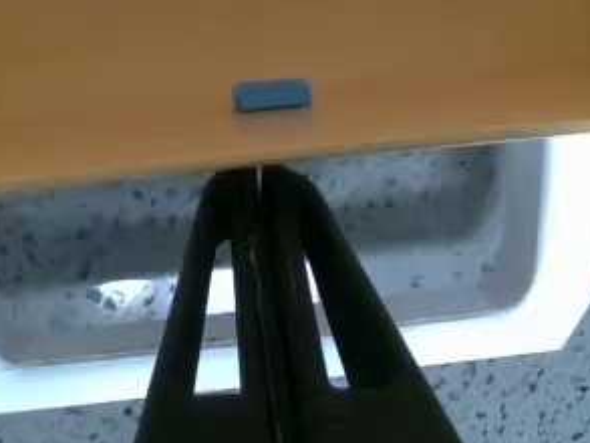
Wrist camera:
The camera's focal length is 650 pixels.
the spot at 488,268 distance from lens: 19.1 centimeters.
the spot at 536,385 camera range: 20.8 centimeters.
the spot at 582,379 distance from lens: 21.0 centimeters.
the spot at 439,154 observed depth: 17.9 centimeters.
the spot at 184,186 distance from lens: 16.7 centimeters.
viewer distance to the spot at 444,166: 18.0 centimeters.
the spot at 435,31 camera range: 16.0 centimeters.
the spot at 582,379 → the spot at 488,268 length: 5.1 centimeters.
